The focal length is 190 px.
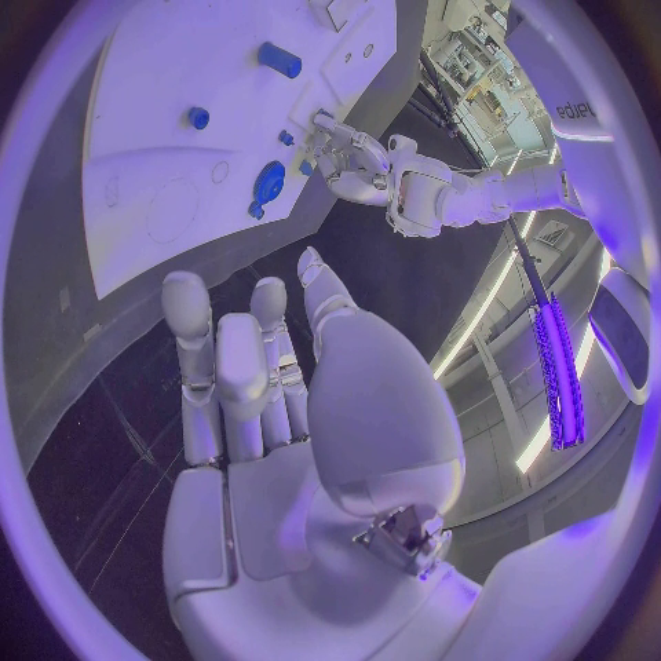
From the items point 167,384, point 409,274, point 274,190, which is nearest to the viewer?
point 274,190

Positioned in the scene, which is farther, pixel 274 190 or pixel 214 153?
pixel 274 190

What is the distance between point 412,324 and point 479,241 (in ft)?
2.224

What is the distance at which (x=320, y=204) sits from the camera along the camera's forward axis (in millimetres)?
585

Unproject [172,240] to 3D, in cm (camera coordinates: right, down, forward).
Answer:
(-17.1, -8.2, 15.9)

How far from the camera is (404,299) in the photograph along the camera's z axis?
1.127 metres

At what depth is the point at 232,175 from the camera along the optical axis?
179 mm

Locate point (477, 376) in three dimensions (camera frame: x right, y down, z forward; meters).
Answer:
(2.007, 0.487, 1.919)

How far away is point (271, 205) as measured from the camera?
32.1cm

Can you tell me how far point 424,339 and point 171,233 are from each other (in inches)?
53.47

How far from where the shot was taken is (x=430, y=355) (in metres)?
1.207

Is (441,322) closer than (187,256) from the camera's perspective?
No

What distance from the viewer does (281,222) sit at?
42.2cm

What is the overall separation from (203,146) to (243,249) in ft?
0.808

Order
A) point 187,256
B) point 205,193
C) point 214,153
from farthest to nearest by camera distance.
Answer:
point 187,256, point 205,193, point 214,153

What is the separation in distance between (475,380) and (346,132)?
2.688 m

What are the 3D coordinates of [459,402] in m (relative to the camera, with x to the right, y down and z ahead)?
(1.732, 0.745, 1.942)

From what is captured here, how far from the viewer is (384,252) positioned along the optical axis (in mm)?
1057

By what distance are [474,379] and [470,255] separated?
166.3 cm

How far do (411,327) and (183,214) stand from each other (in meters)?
1.266

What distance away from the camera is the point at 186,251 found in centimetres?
20.0

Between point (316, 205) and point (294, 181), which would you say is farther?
point (316, 205)

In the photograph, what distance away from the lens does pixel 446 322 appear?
3.693 ft
